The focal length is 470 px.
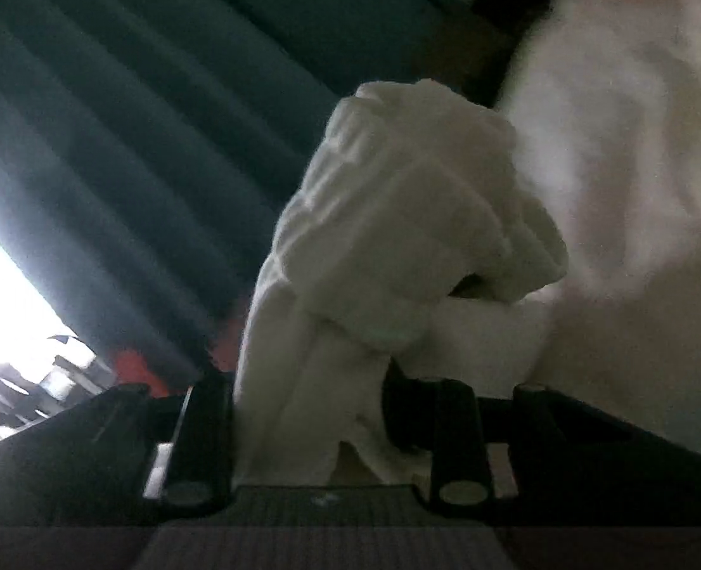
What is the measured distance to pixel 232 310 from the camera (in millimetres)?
1350

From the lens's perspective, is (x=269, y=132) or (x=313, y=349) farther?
(x=269, y=132)

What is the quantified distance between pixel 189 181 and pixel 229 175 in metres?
0.119

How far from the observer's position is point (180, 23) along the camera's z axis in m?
1.191

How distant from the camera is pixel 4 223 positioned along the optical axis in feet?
3.911

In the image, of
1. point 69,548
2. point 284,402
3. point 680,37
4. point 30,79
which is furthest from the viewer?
point 30,79

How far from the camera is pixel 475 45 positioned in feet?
3.539

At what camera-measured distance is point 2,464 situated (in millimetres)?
54

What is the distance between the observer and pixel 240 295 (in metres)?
1.357

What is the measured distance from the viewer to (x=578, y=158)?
12.43 inches

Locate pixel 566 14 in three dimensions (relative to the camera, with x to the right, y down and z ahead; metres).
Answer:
(0.259, -0.310, 0.447)

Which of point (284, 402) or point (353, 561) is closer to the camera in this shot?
point (353, 561)

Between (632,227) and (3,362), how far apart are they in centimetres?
121.8

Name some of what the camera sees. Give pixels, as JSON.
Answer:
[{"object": "garment", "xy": [401, 246]}]

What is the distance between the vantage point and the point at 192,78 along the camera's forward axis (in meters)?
1.213

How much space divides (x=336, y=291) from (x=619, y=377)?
165 mm

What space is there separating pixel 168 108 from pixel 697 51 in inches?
51.22

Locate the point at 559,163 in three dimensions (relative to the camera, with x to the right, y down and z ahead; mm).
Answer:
(164, -92, 335)
